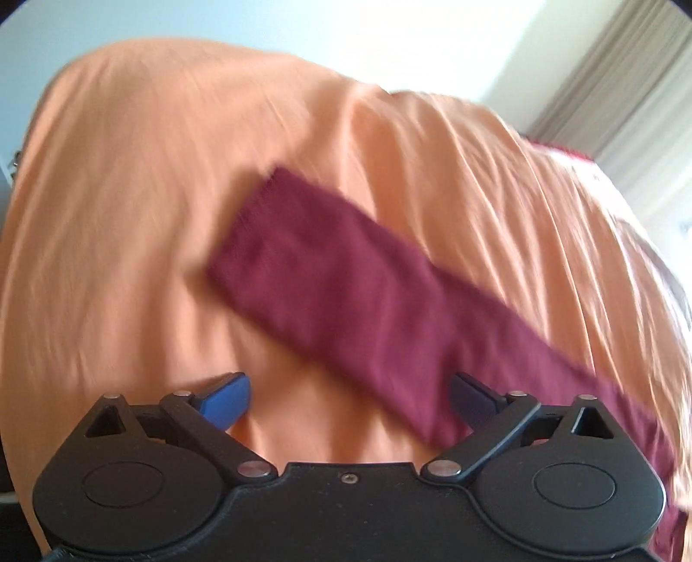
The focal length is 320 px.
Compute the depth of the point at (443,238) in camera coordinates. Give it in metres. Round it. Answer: 0.25 m.
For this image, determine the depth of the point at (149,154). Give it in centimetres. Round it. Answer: 16 cm or so.
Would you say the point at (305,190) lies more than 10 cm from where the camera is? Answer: Yes
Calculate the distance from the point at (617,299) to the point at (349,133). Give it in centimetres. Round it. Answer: That's roughly 38 cm.
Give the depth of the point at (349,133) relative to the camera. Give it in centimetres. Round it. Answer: 27 cm from the camera.
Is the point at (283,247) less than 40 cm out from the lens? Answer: Yes
